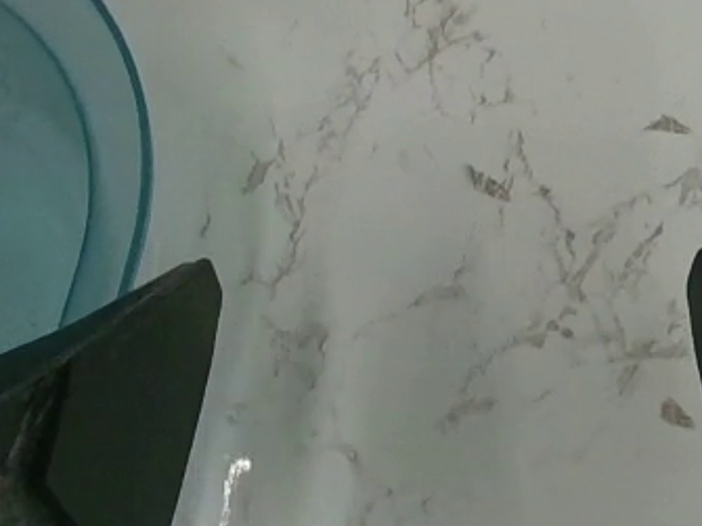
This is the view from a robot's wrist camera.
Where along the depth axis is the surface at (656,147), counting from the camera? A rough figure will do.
253 mm
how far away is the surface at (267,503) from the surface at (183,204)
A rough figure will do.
89 mm
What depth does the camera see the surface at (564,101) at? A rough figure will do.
258 mm
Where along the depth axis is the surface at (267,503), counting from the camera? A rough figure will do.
231 mm
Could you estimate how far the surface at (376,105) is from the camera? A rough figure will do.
259 mm
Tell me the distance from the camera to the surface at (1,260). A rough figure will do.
249 mm
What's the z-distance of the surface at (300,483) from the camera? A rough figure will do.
232 mm
